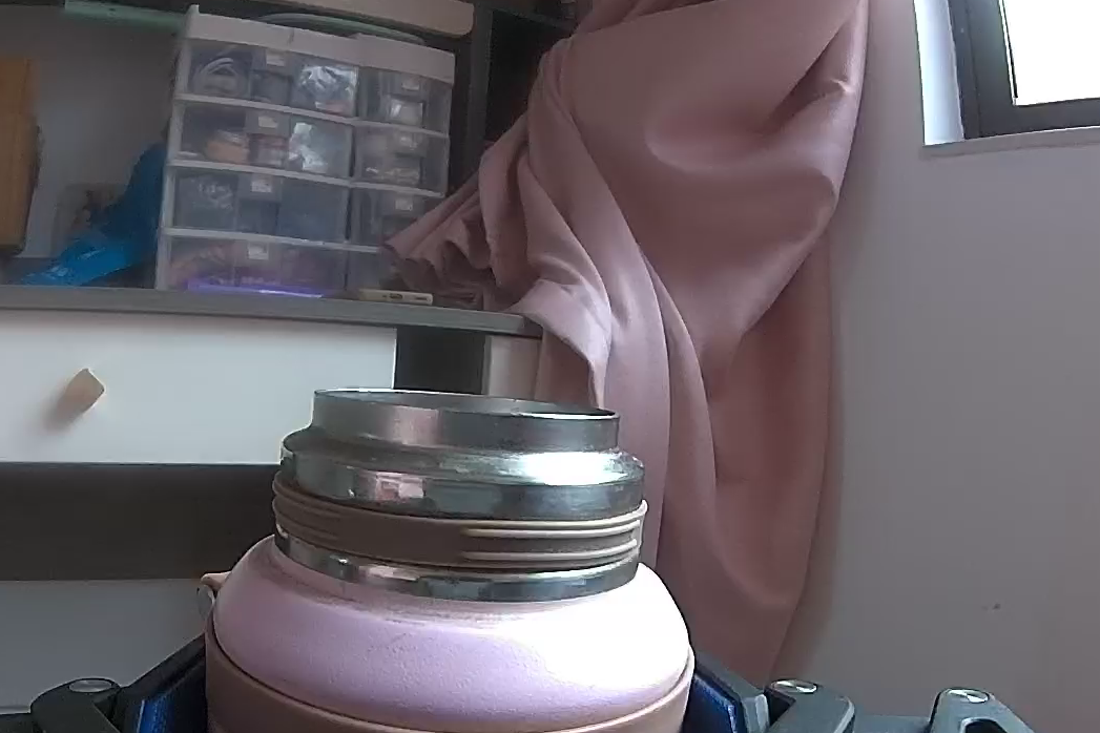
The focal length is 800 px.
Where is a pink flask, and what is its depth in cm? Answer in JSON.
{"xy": [451, 666], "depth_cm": 8.6}
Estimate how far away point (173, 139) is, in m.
0.906
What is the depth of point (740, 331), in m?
0.864
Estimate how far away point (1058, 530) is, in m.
0.644
